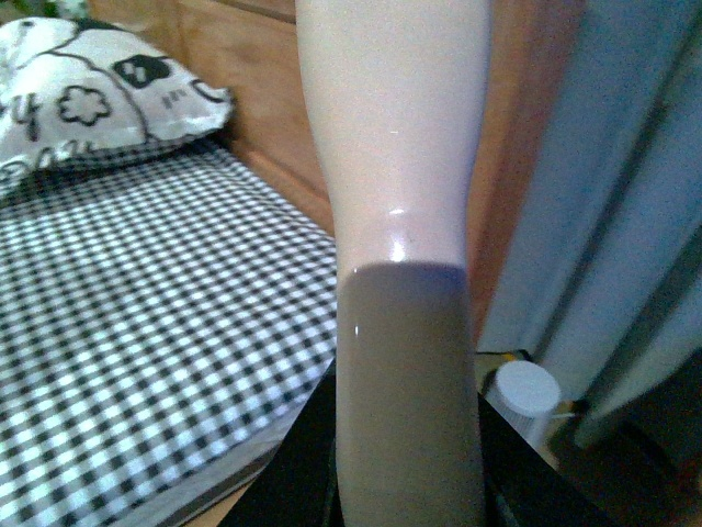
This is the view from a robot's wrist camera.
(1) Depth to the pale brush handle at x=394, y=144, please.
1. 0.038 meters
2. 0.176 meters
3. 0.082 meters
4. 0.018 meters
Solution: 3. 0.082 meters
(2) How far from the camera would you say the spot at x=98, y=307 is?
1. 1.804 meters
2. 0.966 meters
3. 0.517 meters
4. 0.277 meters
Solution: 3. 0.517 meters
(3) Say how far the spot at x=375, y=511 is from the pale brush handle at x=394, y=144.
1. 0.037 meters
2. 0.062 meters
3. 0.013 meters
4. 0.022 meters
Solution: 2. 0.062 meters
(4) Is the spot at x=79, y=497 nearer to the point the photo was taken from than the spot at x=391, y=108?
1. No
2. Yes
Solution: 1. No
